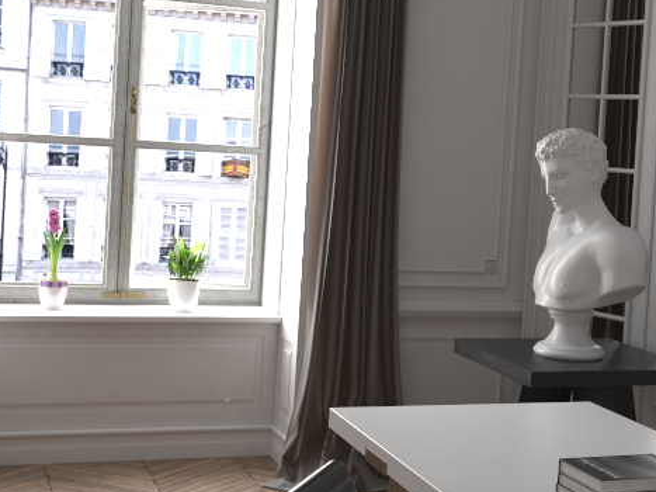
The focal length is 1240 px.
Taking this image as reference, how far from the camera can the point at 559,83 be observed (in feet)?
19.2

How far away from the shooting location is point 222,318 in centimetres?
602

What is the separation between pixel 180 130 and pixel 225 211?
68 centimetres

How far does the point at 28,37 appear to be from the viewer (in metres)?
8.77

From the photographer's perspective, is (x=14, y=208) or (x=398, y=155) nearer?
(x=398, y=155)

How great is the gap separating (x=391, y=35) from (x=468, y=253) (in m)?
1.14

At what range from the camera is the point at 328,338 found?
18.8 feet

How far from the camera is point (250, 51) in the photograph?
30.0 feet

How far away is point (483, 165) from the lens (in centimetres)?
602

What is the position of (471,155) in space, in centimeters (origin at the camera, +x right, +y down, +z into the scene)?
(70, -44, 599)

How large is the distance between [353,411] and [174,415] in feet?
7.97

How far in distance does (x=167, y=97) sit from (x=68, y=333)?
352cm

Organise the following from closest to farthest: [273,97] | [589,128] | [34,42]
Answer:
[589,128]
[273,97]
[34,42]

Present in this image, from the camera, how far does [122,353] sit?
5.96 meters

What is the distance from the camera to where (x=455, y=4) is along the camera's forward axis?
5.90 metres

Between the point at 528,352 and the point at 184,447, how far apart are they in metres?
1.90

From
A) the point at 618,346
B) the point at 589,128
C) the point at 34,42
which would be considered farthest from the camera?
the point at 34,42

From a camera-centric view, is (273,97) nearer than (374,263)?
No

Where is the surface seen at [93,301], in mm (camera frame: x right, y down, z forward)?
(-1139, 267, 6223)

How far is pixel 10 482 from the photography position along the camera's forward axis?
5.57 meters

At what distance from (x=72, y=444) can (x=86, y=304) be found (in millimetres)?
695

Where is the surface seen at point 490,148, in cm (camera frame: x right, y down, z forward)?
(80, -48, 602)

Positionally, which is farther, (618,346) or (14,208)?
(14,208)
